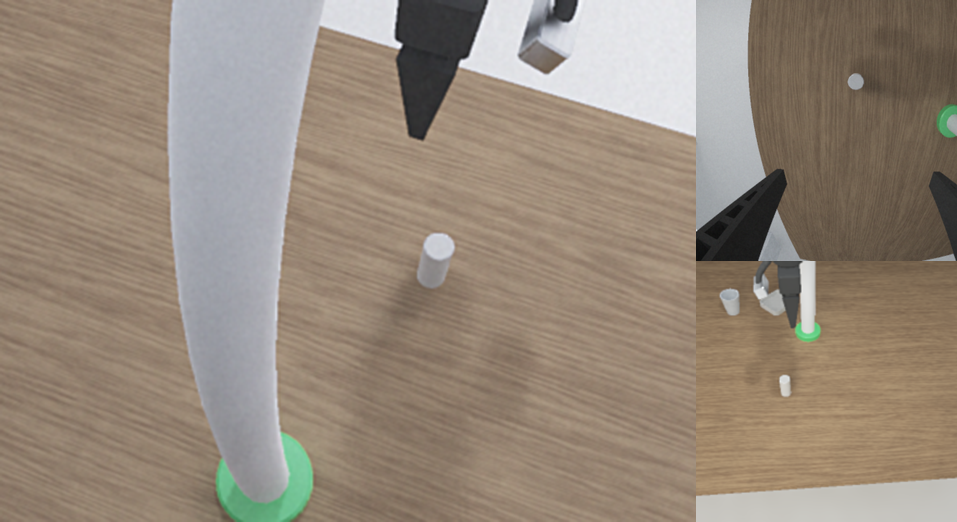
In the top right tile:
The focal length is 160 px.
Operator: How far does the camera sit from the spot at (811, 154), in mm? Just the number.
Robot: 448
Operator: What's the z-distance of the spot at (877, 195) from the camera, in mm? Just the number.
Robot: 466
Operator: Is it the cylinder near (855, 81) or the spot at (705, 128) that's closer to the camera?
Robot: cylinder near (855, 81)
